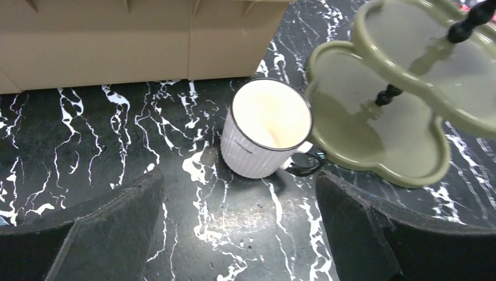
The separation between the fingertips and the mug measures 4.6 inches.
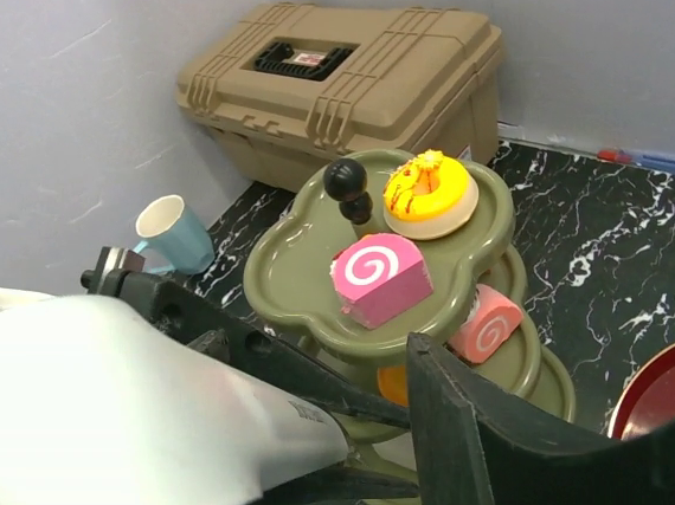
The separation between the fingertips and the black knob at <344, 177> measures 7.8 inches.
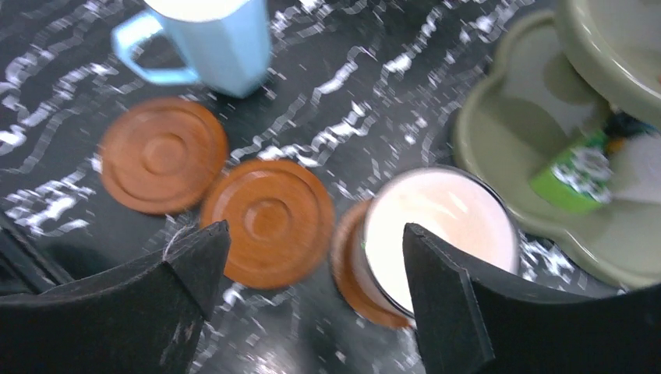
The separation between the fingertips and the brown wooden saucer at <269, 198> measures 5.8 inches.
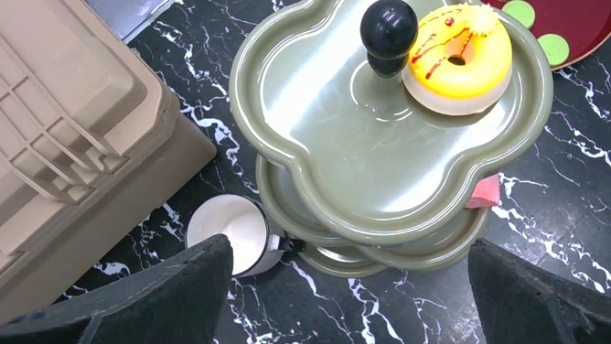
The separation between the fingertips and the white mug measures 11.1 inches.
